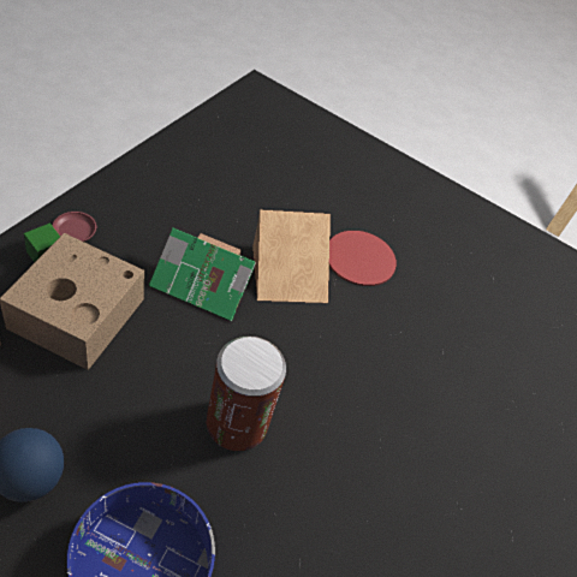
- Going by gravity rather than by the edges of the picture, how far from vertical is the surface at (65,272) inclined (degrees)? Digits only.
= 88
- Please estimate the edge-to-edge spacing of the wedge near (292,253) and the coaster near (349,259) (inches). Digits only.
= 0.3
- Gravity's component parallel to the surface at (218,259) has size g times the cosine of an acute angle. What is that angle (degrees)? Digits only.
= 49
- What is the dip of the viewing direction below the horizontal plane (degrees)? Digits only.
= 49
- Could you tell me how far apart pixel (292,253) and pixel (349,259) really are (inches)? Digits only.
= 3.7
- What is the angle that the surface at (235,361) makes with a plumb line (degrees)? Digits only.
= 90
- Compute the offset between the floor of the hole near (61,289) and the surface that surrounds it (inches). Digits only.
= 0.9
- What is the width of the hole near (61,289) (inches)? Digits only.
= 1.3
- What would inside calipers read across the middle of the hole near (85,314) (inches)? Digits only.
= 1.2
